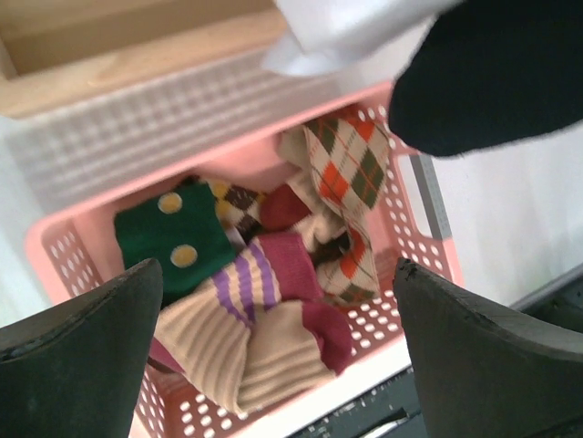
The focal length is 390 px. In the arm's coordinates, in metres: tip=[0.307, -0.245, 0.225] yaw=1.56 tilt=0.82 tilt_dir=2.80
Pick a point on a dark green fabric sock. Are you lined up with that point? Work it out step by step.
Dark green fabric sock: at (168, 228)
Spot straight below the gripper: (210, 219)
Offset right in the image ≈ -0.031 m
Offset up in the image ≈ -0.005 m
Image right, in the arm's axes = (cos(yaw), sin(yaw)) = (cos(1.56), sin(1.56)) = (0.011, 1.000)
Image up, in the arm's axes = (-sin(yaw), cos(yaw)) = (-1.000, 0.011)
Move = offset right × image right + offset up × image up = -0.031 × (0.011, 1.000) + (-0.005) × (-1.000, 0.011) = (0.005, -0.031) m
Goal = tip + move = (0.307, -0.245) + (0.005, -0.031) = (0.312, -0.276) m
Length of the move = √(0.005² + (-0.031)²) = 0.031 m
Lined up (within 0.02 m)? 0.031 ≥ 0.02, so no
